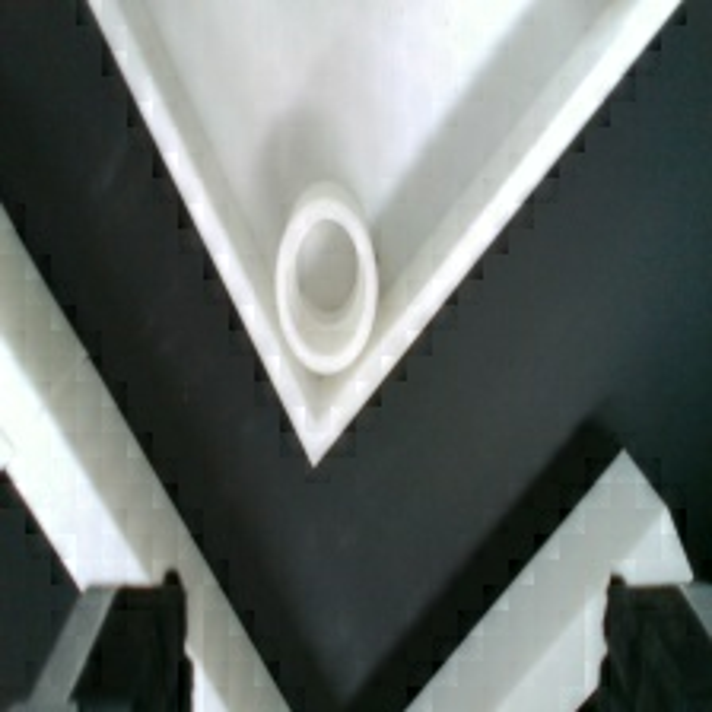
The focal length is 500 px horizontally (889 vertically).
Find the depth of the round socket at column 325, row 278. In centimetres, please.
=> around 18.3 centimetres
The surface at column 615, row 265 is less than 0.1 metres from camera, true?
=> no
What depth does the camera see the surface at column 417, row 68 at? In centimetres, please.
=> around 17.3 centimetres
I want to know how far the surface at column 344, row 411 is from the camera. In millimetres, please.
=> around 162 millimetres
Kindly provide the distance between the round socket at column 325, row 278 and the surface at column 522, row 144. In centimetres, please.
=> around 7.2 centimetres
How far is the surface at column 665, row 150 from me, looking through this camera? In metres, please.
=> around 0.182 metres
